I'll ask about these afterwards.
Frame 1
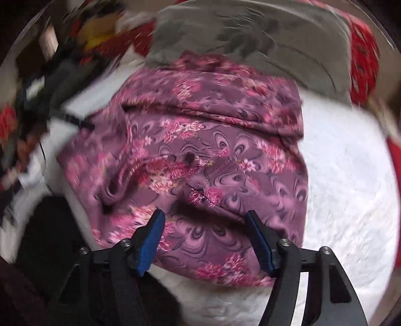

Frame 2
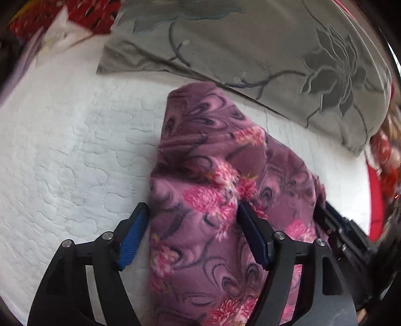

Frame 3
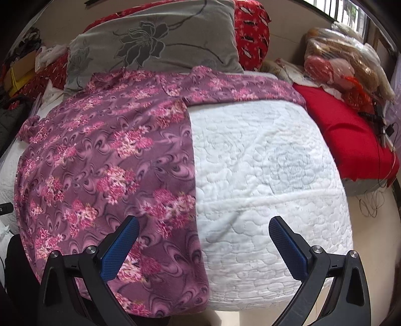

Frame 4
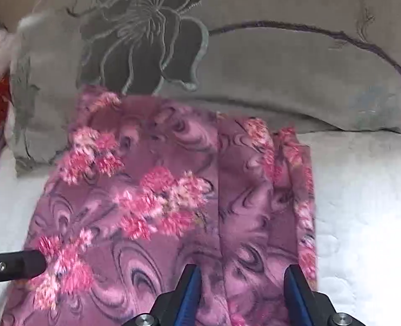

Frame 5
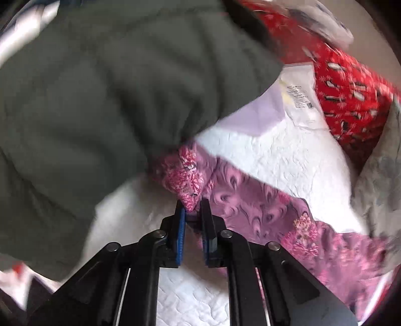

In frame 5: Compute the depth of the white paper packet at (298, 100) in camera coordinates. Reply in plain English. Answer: Relative to the camera, the white paper packet at (298, 100) sits at a depth of 10.4in.
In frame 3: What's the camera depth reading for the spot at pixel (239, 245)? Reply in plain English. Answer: In camera coordinates, the spot at pixel (239, 245) has a depth of 6.8in.
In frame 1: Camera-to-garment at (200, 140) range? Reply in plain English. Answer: The garment at (200, 140) has a depth from the camera of 7.9in.
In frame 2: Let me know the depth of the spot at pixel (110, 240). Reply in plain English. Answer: The distance between the camera and the spot at pixel (110, 240) comes out to 2.6in.
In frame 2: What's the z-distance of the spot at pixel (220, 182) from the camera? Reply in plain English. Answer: Looking through the camera, the spot at pixel (220, 182) is about 3.5in away.
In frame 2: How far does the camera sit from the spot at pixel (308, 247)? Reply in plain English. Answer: The spot at pixel (308, 247) appears at a camera distance of 2.5in.
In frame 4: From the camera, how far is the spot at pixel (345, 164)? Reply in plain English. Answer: By my estimate, the spot at pixel (345, 164) is 6.7in from the camera.
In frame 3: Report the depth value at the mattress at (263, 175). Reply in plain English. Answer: The mattress at (263, 175) sits 8.9in from the camera.
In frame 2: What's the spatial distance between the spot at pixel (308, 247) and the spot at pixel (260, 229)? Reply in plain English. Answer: From the spot at pixel (308, 247) to the spot at pixel (260, 229) it is 1.4in.
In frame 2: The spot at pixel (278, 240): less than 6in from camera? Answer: Yep
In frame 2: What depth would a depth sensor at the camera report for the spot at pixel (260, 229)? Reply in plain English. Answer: From where the picture was taken, the spot at pixel (260, 229) is about 3.0in away.
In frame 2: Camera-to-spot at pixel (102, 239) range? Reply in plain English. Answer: The depth of the spot at pixel (102, 239) is 2.6in.
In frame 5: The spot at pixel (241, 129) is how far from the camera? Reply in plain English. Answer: In camera coordinates, the spot at pixel (241, 129) has a depth of 8.1in.
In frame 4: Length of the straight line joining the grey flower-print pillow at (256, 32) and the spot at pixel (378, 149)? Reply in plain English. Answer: The grey flower-print pillow at (256, 32) and the spot at pixel (378, 149) are 5.2in apart.
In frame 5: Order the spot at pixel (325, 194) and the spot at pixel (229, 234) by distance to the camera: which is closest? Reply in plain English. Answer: Of the spot at pixel (325, 194) and the spot at pixel (229, 234), the lower depth value goes to the spot at pixel (229, 234).
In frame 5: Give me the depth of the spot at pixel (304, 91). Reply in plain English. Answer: From the lens, the spot at pixel (304, 91) is about 10.4in away.
